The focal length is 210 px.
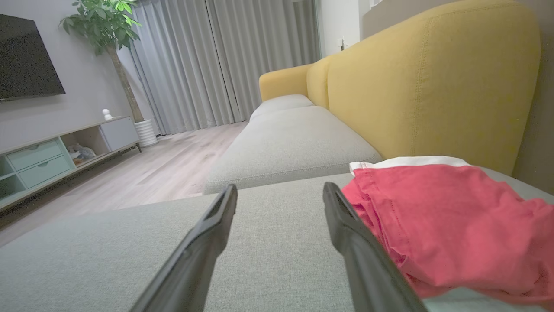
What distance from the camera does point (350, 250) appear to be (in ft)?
0.254

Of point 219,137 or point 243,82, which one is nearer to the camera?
point 219,137

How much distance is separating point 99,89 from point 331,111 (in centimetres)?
297.7

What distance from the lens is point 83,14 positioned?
7.754 feet

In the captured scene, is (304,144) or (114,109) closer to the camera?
(304,144)

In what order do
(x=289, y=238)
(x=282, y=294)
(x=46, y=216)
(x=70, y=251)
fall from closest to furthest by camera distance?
(x=282, y=294) < (x=289, y=238) < (x=70, y=251) < (x=46, y=216)

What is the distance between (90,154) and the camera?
2.253 meters

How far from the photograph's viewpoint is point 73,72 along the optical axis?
2.333 metres

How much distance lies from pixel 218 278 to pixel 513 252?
26.1 cm

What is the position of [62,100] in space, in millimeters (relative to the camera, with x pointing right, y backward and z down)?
(-2292, -2171, -777)

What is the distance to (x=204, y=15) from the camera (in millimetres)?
3094

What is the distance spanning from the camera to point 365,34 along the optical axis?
1.474m

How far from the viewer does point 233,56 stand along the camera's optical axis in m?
3.297

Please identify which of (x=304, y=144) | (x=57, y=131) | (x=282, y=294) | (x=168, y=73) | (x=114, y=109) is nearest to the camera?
(x=282, y=294)

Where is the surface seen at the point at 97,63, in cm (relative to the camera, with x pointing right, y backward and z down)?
(-233.5, -266.8, -142.3)

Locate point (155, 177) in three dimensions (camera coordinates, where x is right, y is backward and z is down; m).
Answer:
(-1.021, -1.773, 0.038)

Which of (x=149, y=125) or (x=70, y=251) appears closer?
(x=70, y=251)

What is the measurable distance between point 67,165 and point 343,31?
9.106 feet

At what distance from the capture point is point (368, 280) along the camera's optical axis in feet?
0.220

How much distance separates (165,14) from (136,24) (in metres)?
0.519

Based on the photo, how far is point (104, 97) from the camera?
2722mm

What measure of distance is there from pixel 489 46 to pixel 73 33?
146.90 inches

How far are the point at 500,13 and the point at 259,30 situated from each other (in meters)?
3.357
